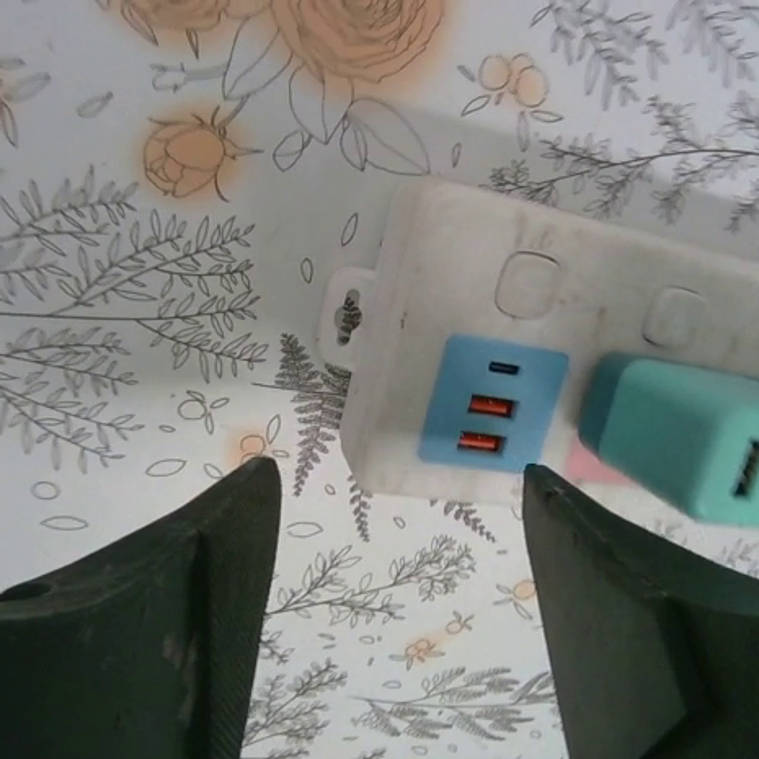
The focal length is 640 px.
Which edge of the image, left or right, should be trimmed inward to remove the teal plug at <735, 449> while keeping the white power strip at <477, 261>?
right

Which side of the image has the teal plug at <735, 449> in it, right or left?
right

